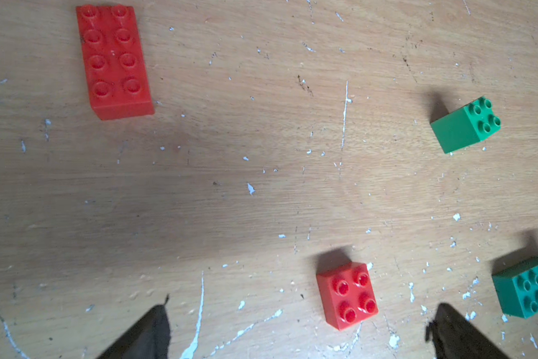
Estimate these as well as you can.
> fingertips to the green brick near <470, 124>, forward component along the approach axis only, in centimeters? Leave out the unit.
16.7
